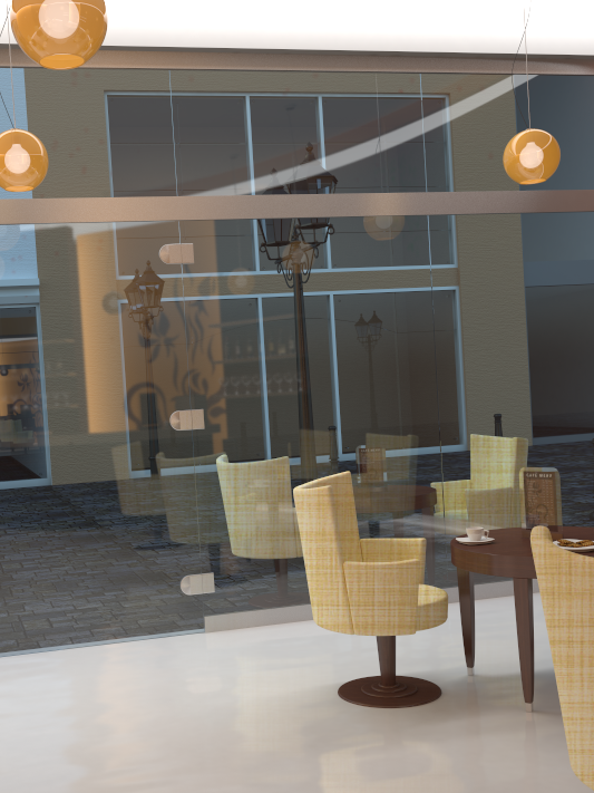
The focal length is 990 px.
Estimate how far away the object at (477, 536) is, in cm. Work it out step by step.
Edges: (455, 540), (493, 538)
True span ≈ 17.8 cm
Apparent span = sqrt((493 - 455)^2 + (540 - 538)^2) = 38 px
Depth = focal length * true span / apparent span = 990 * 17.8 / 38 = 463.7 cm
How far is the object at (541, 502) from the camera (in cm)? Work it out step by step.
Edges: (539, 467), (543, 524)
True span ≈ 26.8 cm
Apparent span = sqrt((543 - 539)^2 + (524 - 467)^2) = 57 px
Depth = focal length * true span / apparent span = 990 * 26.8 / 57 = 465.5 cm
